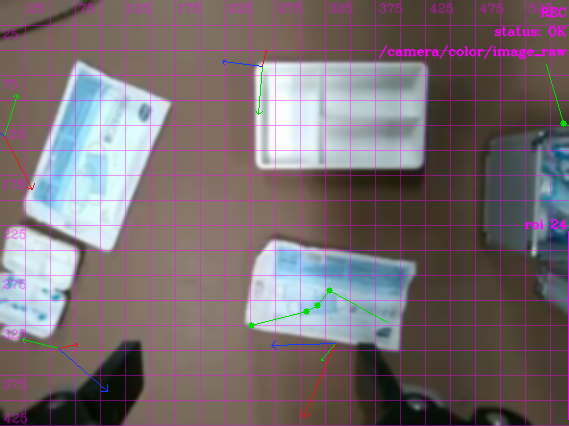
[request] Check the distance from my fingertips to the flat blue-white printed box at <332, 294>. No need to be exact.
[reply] Something like 16 inches.
